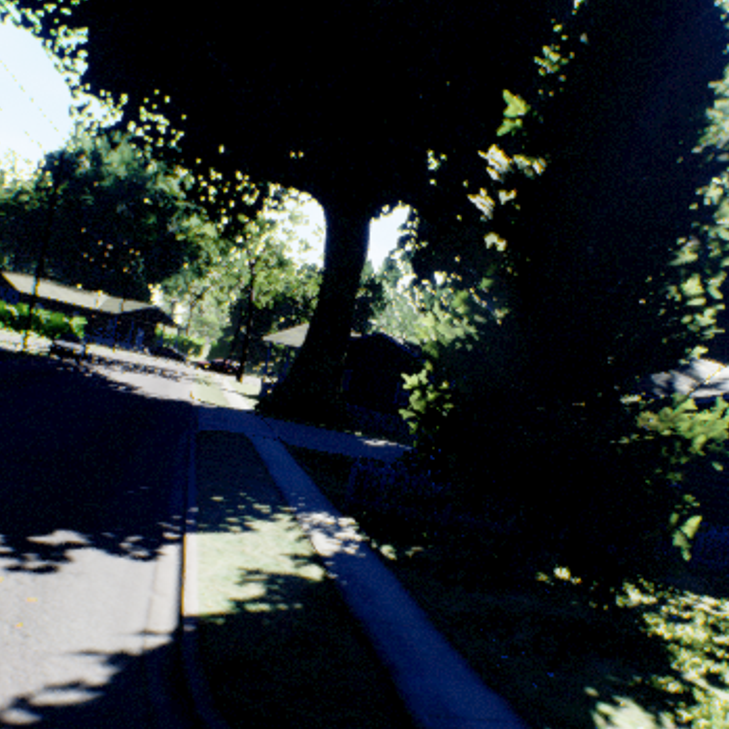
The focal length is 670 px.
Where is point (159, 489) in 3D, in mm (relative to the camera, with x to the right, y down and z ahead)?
(-4113, 2575, 13374)

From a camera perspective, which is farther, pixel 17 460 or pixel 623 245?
pixel 17 460

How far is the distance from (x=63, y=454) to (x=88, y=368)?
95.6 ft

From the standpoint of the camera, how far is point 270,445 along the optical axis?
2317cm

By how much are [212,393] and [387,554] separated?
32012mm

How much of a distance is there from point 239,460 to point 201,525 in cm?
758

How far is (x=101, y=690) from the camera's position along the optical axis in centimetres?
549

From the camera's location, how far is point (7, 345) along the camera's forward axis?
44855 mm

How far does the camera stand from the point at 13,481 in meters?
11.5

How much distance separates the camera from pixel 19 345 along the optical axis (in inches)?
1882

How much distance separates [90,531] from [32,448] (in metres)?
5.91

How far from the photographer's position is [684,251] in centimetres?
1114

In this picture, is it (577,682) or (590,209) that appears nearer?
(577,682)

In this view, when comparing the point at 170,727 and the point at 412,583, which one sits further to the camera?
the point at 412,583

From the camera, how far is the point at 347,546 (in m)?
11.7

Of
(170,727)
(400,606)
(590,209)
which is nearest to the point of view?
(170,727)

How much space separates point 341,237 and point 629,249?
98.5ft

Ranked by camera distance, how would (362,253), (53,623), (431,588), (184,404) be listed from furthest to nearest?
(362,253) → (184,404) → (431,588) → (53,623)

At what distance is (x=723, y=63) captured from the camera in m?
11.4

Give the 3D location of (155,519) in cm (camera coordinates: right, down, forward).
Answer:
(-352, 265, 1117)

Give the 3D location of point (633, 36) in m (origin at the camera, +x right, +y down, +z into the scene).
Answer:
(4.74, -5.70, 12.11)

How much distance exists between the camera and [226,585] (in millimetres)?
8353

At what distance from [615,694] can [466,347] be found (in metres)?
6.45
